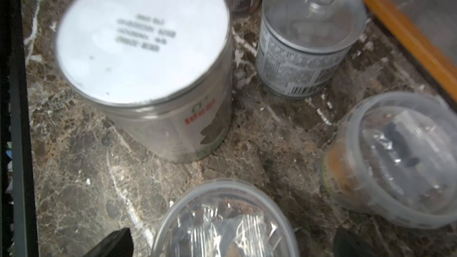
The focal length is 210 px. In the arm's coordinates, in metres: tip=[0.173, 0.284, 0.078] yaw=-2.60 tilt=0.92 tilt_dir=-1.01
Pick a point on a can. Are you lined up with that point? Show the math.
Can: at (313, 8)
Where the gripper would land, going straight down: (231, 238)
Offset right in the picture ≈ 0.061 m
Offset up in the picture ≈ 0.143 m
Picture right, in the arm's axes = (cos(yaw), sin(yaw)) = (cos(-2.60), sin(-2.60)) = (-0.857, -0.516)
Picture up, in the arm's axes = (-sin(yaw), cos(yaw)) = (0.516, -0.857)
Move = offset right × picture right + offset up × picture up = 0.061 × (-0.857, -0.516) + 0.143 × (0.516, -0.857) = (0.022, -0.154) m
Target = tip + move = (0.173, 0.284) + (0.022, -0.154) = (0.195, 0.130) m
Length of the move = √(0.022² + (-0.154)²) = 0.156 m
Lined up (within 0.02 m)? 0.156 ≥ 0.02, so no
